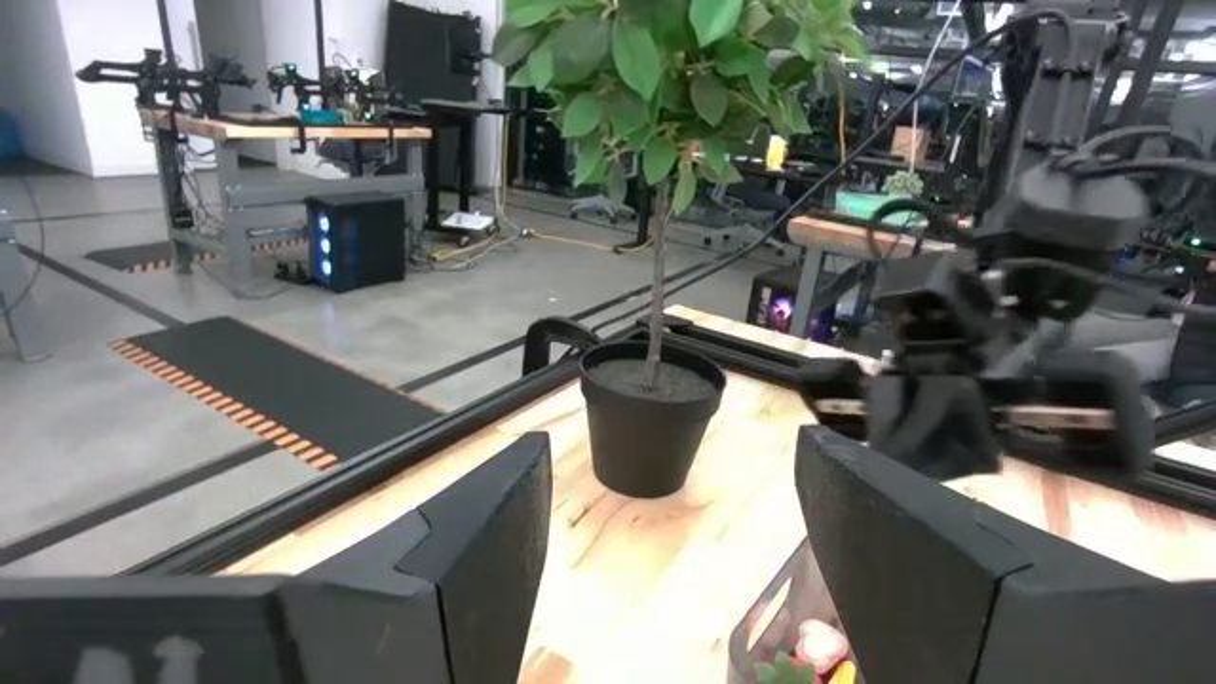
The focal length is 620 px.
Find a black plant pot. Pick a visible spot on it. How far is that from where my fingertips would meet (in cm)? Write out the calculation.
Where the fingertips would meet: pixel (671, 456), depth ~ 11.0 cm
Black plant pot: pixel (643, 424), depth ~ 49.1 cm
Forward = object depth - fingertip depth = 49.1 - 11.0 = 38.1 cm
Right of the fingertips ~ 1.3 cm
Down from the fingertips ~ 4.1 cm
Total distance = sqrt(forward**2 + right**2 + down**2) = sqrt(38.1**2 + 1.3**2 + 4.1**2) = 38.3 cm
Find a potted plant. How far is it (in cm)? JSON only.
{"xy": [665, 75], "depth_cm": 35.9}
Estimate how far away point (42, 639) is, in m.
0.036
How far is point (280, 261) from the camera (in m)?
3.719
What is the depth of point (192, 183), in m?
3.532
